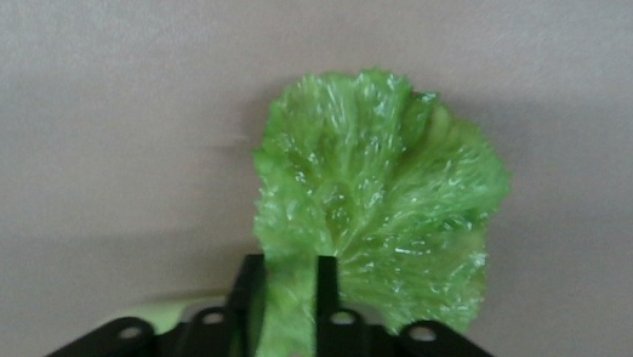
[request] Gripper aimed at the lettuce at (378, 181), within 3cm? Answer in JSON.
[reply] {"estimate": false}
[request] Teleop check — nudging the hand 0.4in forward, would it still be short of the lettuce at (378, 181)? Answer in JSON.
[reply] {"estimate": true}
